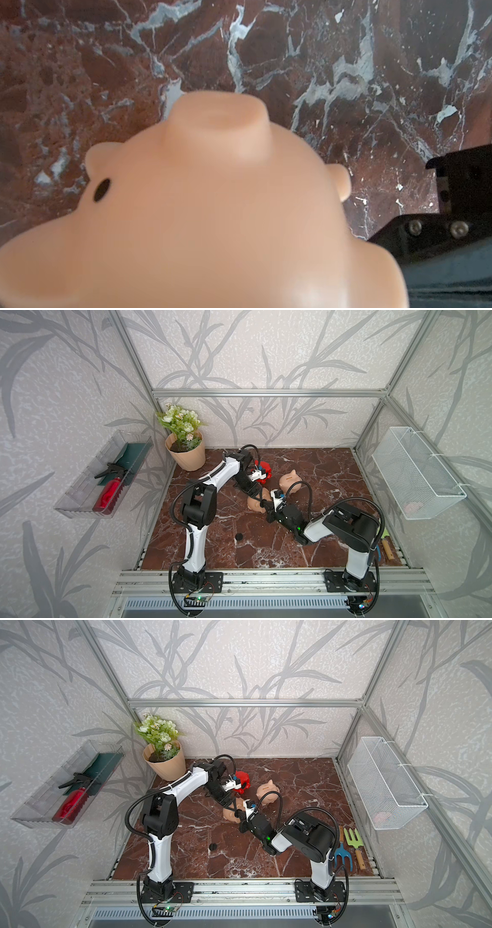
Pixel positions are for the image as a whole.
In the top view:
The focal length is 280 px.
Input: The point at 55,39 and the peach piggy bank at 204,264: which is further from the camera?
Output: The point at 55,39.
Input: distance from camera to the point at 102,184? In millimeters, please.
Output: Approximately 75 mm.
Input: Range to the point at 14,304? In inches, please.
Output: Approximately 2.4 in.
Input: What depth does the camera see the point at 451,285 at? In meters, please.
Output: Approximately 0.102 m.
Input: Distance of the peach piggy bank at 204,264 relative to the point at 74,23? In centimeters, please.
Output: Approximately 11.6 cm.
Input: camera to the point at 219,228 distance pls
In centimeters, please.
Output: Approximately 6.5 cm.
